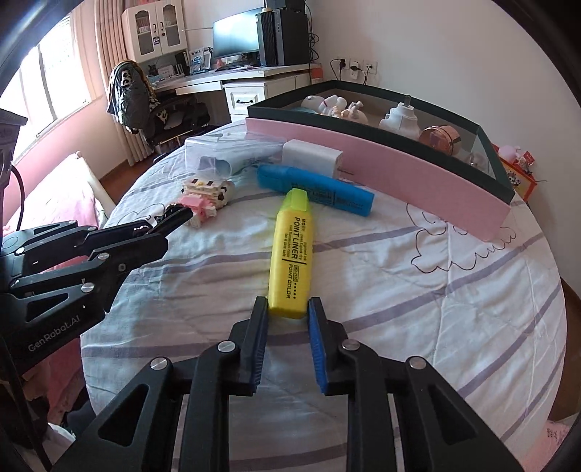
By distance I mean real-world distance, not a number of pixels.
**Question:** Now find how far the point at (447, 210) is from the point at (337, 338).
**Answer:** 16cm

**Question:** Is the distance from the camera to the point at (234, 74) smaller than the distance from the camera to the yellow highlighter seen at (290, 250)?
**Answer:** No

**Question:** What's the distance from my viewpoint to the point at (337, 338)?
**Answer:** 9cm

**Question:** Does the point at (198, 251) appear closer to the camera than the point at (348, 287) in this picture?
**Answer:** No

**Question:** How far are the point at (122, 382) and the yellow highlighter seen at (290, 250) from each other?
**Answer:** 14cm

